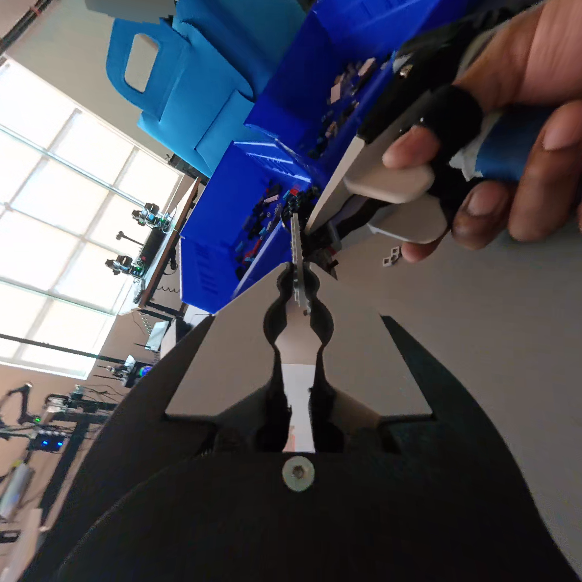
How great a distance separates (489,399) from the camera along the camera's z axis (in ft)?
0.469

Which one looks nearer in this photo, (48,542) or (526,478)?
(48,542)

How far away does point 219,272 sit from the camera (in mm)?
465

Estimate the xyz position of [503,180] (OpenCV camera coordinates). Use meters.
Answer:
(0.108, -0.056, 0.132)

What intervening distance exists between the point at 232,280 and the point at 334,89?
37.5 cm

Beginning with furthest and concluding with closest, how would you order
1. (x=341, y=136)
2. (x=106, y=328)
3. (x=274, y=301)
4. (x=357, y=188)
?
(x=106, y=328)
(x=341, y=136)
(x=357, y=188)
(x=274, y=301)

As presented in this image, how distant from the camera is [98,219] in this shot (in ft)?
11.416

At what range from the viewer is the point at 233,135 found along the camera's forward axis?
0.569 meters

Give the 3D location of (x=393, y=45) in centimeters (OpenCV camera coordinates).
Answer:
(14.0, -33.4, 36.1)

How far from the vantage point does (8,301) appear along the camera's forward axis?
2919 millimetres

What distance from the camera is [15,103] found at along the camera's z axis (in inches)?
124.05

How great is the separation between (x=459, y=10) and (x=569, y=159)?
28.6cm

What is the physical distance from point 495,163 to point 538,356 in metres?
0.102

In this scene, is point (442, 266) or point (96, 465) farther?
point (442, 266)

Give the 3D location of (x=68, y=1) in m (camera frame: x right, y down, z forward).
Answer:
(-2.783, -3.634, 3.458)

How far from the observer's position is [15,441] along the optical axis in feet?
8.644

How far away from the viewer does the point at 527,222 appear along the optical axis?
0.123m

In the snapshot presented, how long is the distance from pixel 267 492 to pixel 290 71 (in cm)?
60.3

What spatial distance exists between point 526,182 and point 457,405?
4.36 inches

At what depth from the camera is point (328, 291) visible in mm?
109

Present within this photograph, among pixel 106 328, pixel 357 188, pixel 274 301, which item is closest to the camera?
pixel 274 301

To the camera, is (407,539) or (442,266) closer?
(407,539)

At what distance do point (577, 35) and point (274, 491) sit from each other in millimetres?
175
